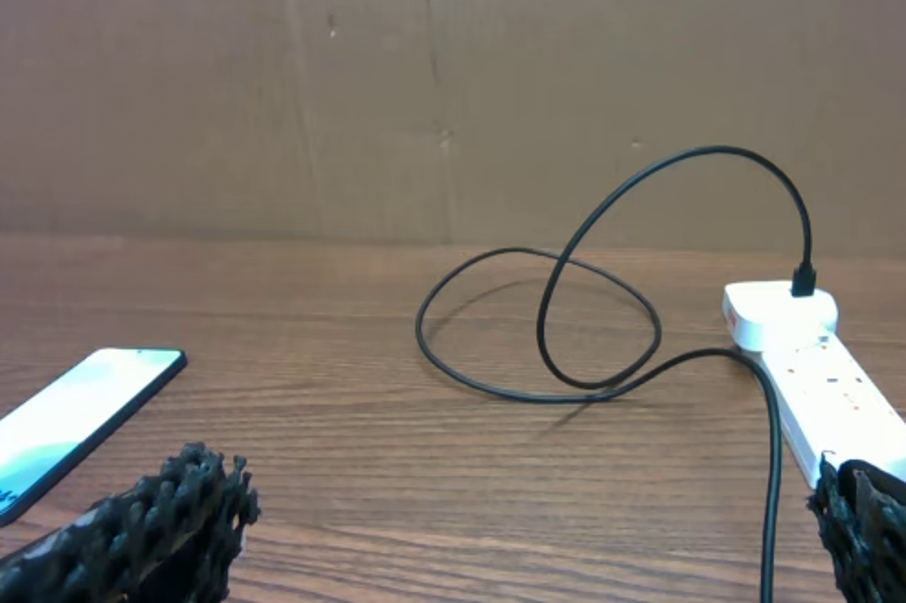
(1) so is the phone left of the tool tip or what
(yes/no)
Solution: yes
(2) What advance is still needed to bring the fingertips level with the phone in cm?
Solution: 20.1 centimeters
